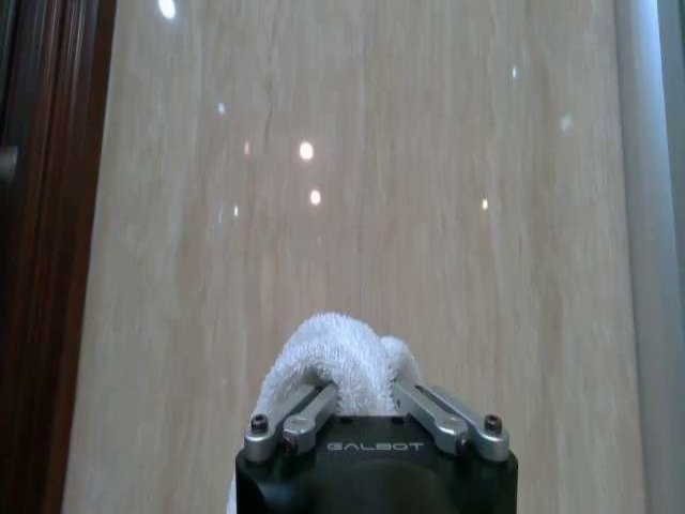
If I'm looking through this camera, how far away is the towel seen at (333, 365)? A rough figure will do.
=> 18 cm
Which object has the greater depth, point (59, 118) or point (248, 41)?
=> Point (248, 41)
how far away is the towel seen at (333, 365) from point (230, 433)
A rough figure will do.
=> 16 cm
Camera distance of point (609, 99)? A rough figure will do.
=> 35 cm
